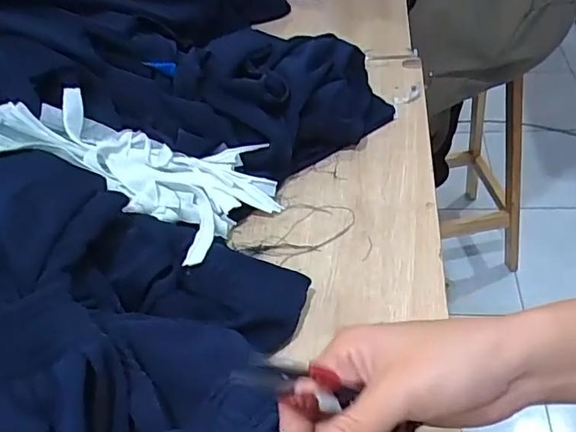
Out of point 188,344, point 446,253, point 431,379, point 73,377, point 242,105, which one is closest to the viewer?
point 431,379

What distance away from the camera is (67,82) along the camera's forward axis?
1.881ft

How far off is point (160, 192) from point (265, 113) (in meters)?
0.14

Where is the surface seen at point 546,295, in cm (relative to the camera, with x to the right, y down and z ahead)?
(71.4, 22.0, 145.8)

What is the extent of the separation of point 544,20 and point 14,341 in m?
0.94

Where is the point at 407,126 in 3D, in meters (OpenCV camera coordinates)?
(0.143, -0.106, 0.651)

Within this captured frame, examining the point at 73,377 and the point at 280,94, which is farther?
the point at 280,94

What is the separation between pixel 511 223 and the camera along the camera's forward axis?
133.5 cm

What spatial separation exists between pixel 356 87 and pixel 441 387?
449mm

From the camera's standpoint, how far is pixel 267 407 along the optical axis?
0.835ft

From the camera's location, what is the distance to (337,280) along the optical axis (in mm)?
492

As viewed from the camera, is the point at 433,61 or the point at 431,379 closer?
the point at 431,379

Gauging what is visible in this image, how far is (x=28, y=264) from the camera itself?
0.40 m

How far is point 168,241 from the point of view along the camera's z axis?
0.49 meters

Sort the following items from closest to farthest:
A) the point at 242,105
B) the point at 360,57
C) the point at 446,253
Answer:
the point at 242,105
the point at 360,57
the point at 446,253

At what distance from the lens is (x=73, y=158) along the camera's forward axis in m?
0.53

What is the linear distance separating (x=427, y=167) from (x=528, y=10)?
0.49 m

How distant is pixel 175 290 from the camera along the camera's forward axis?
0.46 metres

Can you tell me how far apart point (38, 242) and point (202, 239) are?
149 millimetres

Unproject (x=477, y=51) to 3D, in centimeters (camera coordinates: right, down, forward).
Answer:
(32.2, -27.7, 92.0)

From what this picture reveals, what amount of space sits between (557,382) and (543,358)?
1.8cm

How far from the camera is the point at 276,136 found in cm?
57.4

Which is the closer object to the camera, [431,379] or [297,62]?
[431,379]
